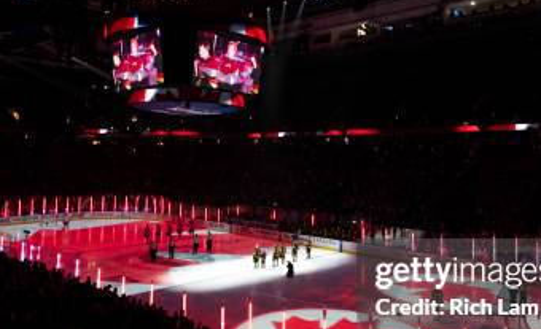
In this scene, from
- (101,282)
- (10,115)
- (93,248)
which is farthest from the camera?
(10,115)

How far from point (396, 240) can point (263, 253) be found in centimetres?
635

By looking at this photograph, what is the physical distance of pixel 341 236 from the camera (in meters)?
26.3

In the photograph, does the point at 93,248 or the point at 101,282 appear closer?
the point at 101,282

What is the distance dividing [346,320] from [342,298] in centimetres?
250

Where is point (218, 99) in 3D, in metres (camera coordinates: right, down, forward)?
(-1.79, -2.22, 17.73)

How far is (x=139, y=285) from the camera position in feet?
58.0

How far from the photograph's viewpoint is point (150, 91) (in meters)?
17.5

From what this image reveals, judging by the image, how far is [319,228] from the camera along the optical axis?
91.0 feet

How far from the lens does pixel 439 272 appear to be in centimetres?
1944

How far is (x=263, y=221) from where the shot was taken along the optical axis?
104ft

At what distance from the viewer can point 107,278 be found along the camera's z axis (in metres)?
18.4

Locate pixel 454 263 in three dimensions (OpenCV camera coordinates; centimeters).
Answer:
(727, 393, 2023)

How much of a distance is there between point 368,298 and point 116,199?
2679 centimetres

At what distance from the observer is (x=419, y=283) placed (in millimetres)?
19060

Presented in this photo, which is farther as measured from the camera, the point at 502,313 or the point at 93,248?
the point at 93,248

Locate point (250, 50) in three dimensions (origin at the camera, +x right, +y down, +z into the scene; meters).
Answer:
(-0.69, -3.89, 17.69)

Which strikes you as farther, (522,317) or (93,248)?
(93,248)

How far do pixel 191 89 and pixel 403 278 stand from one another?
10818 millimetres

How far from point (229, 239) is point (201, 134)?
15556 mm

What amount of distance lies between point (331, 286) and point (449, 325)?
16.8 feet

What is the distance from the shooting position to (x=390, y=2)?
33.6 m

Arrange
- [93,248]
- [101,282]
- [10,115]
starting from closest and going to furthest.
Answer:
[101,282]
[93,248]
[10,115]
